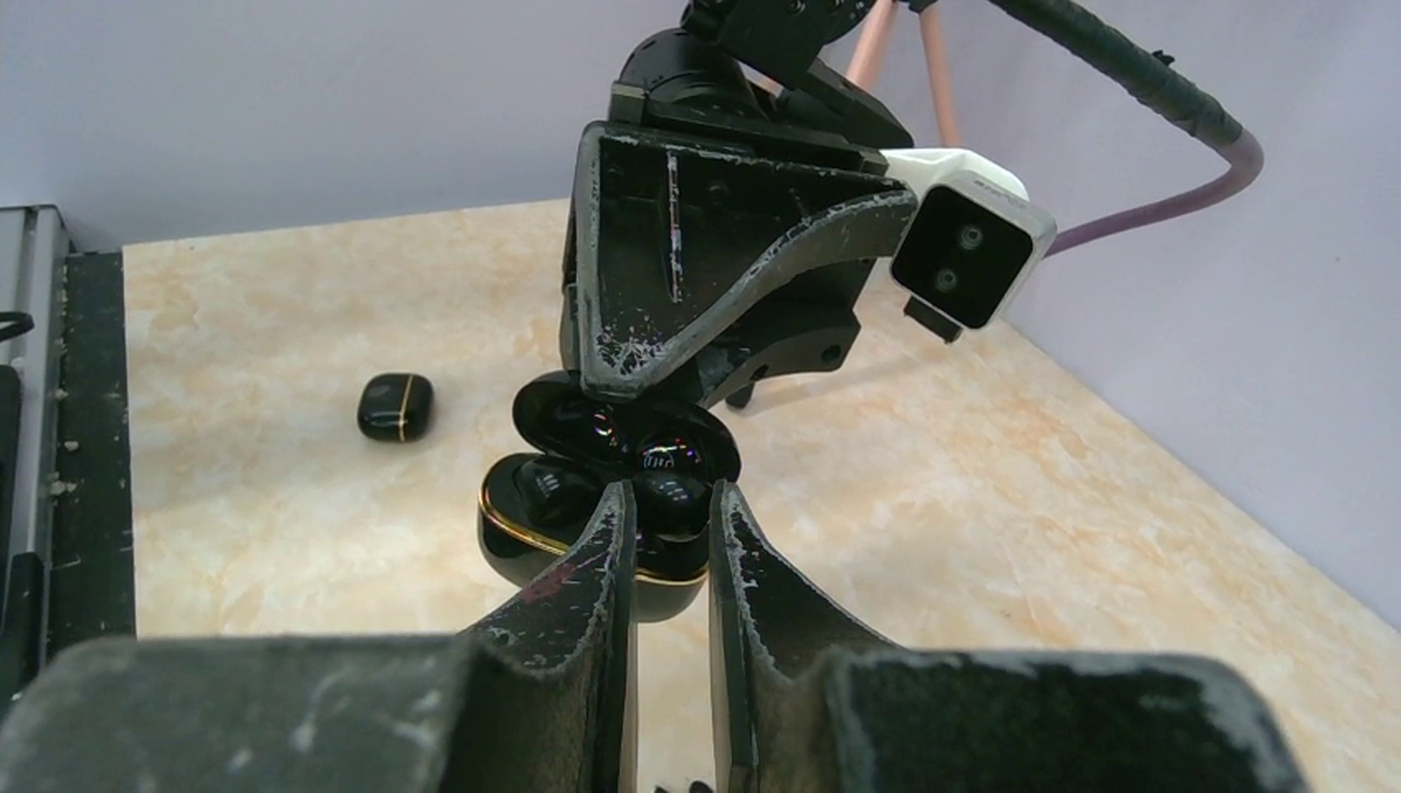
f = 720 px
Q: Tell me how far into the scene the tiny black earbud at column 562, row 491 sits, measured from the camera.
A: 157 millimeters
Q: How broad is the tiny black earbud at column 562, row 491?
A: 16 millimeters
